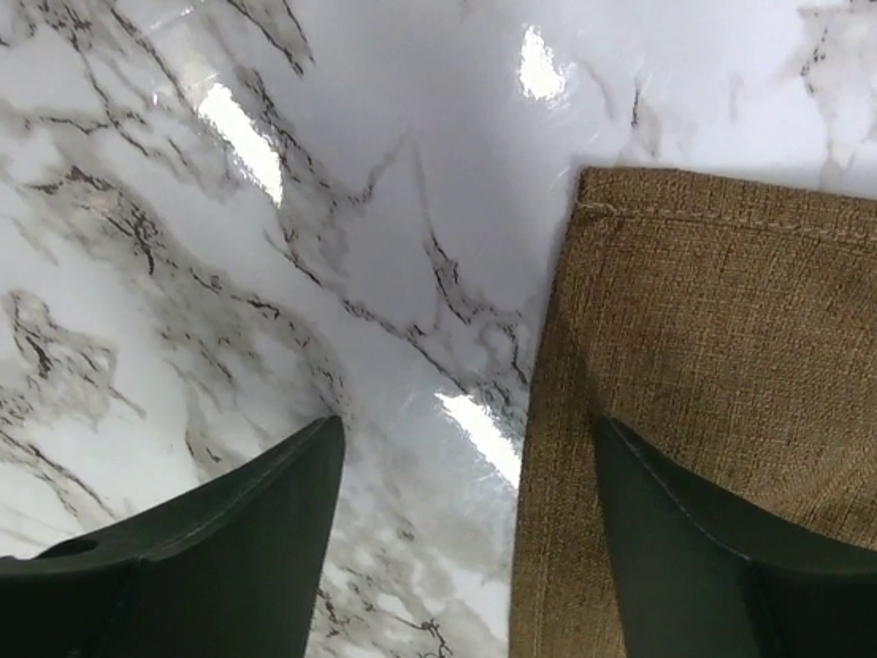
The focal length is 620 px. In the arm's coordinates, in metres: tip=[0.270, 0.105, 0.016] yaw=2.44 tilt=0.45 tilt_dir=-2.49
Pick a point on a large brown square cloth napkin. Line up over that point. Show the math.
Large brown square cloth napkin: at (795, 340)
Where the gripper would land: (466, 423)
Error right in the picture ≈ 0.076 m
Error up in the picture ≈ 0.023 m
Picture right, in the arm's axes = (cos(yaw), sin(yaw)) = (cos(2.44), sin(2.44)) = (-0.764, 0.645)
Picture up, in the arm's axes = (-sin(yaw), cos(yaw)) = (-0.645, -0.764)
Move = error right × picture right + error up × picture up = 0.076 × (-0.764, 0.645) + 0.023 × (-0.645, -0.764) = (-0.073, 0.031) m
Target = tip + move = (0.270, 0.105) + (-0.073, 0.031) = (0.197, 0.136) m
Distance to move = √((-0.073)² + 0.031²) = 0.079 m
Lined up already (within 0.02 m)? 0.079 ≥ 0.02, so no
